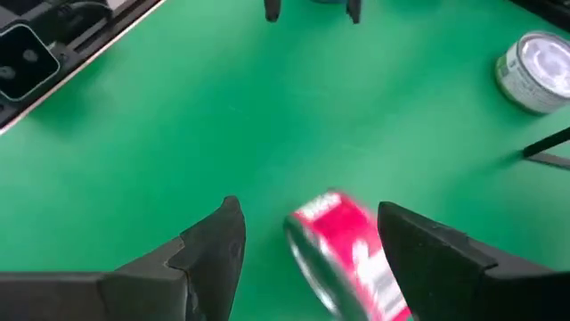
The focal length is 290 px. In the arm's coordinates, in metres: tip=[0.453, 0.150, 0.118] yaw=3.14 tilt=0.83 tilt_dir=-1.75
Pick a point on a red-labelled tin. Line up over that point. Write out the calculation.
Red-labelled tin: at (331, 230)
Where the gripper would land: (273, 255)
Gap right in the image ≈ 0.021 m
Gap up in the image ≈ 0.003 m
Image right, in the arm's axes = (cos(yaw), sin(yaw)) = (cos(3.14), sin(3.14)) = (-1.000, 0.002)
Image up, in the arm's axes = (-sin(yaw), cos(yaw)) = (-0.002, -1.000)
Move = gap right · image right + gap up · image up = 0.021 · (-1.000, 0.002) + 0.003 · (-0.002, -1.000) = (-0.021, -0.003) m
Goal = tip + move = (0.453, 0.150) + (-0.021, -0.003) = (0.432, 0.147) m
Distance to move = √((-0.021)² + (-0.003)²) = 0.021 m
Lined up before moving (within 0.02 m)? 0.021 ≥ 0.02, so no
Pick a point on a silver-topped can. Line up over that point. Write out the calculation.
Silver-topped can: at (533, 66)
Where the gripper would land: (273, 255)
Gap right in the image ≈ 0.255 m
Gap up in the image ≈ 0.182 m
Image right, in the arm's axes = (cos(yaw), sin(yaw)) = (cos(3.14), sin(3.14)) = (-1.000, 0.002)
Image up, in the arm's axes = (-sin(yaw), cos(yaw)) = (-0.002, -1.000)
Move = gap right · image right + gap up · image up = 0.255 · (-1.000, 0.002) + 0.182 · (-0.002, -1.000) = (-0.255, -0.181) m
Goal = tip + move = (0.453, 0.150) + (-0.255, -0.181) = (0.198, -0.031) m
Distance to move = √((-0.255)² + (-0.181)²) = 0.313 m
Lined up before moving (within 0.02 m)? 0.313 ≥ 0.02, so no
